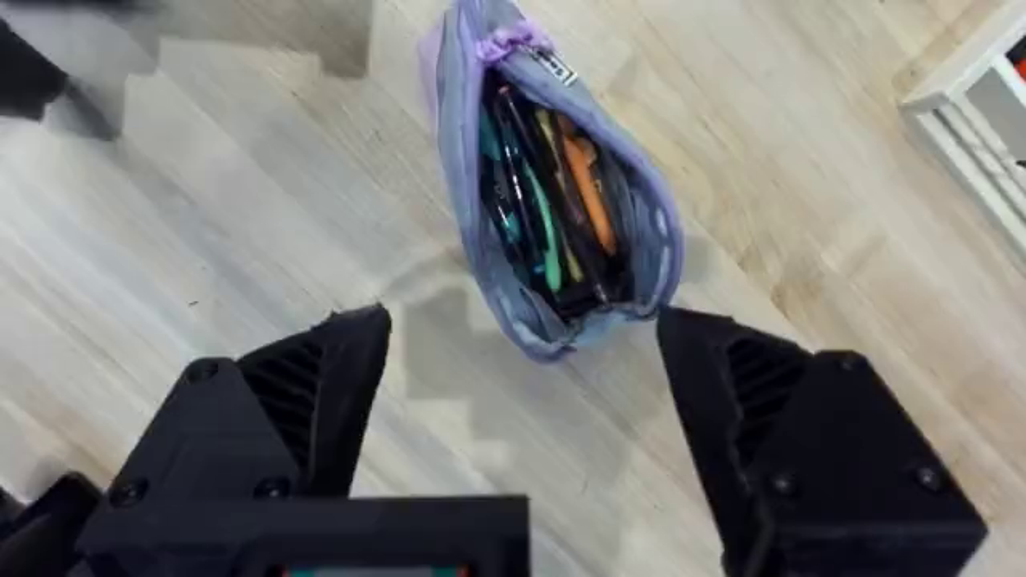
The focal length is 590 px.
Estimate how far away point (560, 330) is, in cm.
35.6
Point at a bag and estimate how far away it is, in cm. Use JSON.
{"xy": [552, 209], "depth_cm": 35.8}
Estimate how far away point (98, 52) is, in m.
0.365
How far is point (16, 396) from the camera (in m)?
0.379
